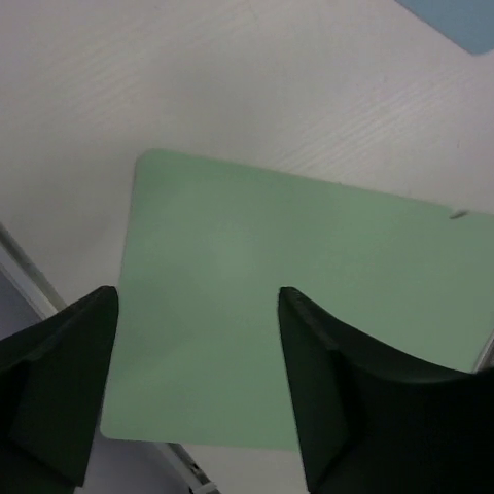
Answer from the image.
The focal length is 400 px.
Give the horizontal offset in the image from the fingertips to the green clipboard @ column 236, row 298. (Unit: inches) Roughly 0.9 in right for the green clipboard @ column 236, row 298.
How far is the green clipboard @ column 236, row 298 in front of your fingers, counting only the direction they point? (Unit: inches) Close to 2.7 in.
